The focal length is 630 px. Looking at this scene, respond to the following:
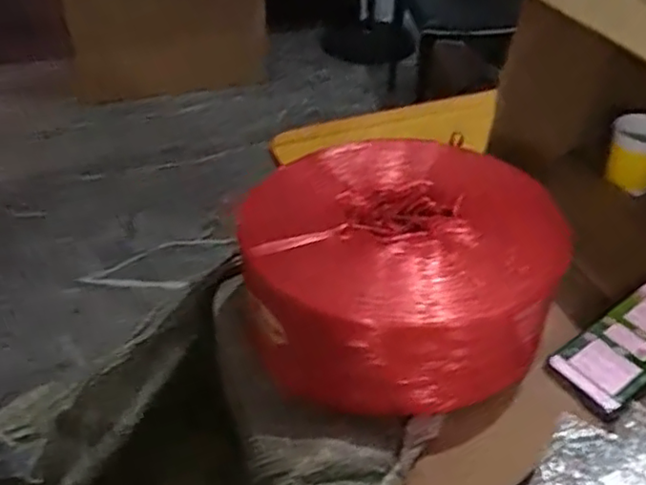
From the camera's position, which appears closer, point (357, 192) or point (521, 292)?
point (521, 292)

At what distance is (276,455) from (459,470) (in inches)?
9.51

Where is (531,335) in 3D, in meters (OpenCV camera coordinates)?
(0.184, 0.082, 0.552)

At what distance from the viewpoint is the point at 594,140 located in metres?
0.88

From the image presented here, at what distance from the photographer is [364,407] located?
54.7 centimetres

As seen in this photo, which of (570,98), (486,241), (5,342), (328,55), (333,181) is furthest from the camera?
(328,55)

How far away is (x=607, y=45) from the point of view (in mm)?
810

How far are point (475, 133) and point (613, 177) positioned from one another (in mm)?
293

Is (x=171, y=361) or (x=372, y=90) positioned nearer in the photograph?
(x=171, y=361)

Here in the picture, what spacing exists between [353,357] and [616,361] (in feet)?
0.88

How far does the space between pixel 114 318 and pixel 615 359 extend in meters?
1.47

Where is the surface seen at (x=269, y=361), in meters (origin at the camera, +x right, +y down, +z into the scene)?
(-0.049, 0.109, 0.583)

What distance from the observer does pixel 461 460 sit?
0.67 meters

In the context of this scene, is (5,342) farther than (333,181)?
Yes

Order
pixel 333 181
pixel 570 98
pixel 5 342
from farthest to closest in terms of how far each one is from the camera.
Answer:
1. pixel 5 342
2. pixel 570 98
3. pixel 333 181

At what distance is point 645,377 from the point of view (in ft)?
1.90

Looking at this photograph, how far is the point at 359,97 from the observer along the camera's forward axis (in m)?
2.33

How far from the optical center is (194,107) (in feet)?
6.69

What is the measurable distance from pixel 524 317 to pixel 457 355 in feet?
0.22

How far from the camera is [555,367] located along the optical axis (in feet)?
1.93

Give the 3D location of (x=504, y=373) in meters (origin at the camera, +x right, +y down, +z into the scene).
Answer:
(0.164, 0.118, 0.566)

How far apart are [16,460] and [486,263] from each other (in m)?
0.46

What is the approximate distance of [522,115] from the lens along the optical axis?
2.654ft
